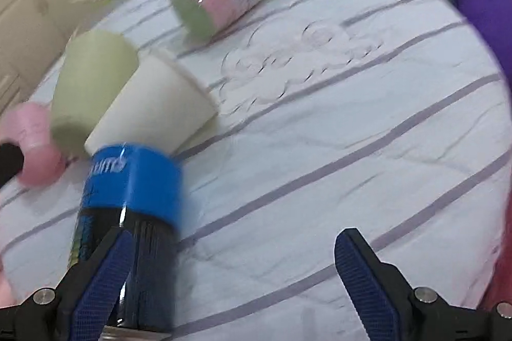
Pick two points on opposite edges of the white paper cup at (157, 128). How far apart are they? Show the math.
Actual size ≈ 6.4 cm
Endpoints: (117, 95), (180, 147)
Size in pixels = √((180 − 117)² + (147 − 95)²) = 82 px
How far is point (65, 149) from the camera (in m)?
0.28
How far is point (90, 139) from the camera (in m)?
0.23
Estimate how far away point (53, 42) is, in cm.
172.2
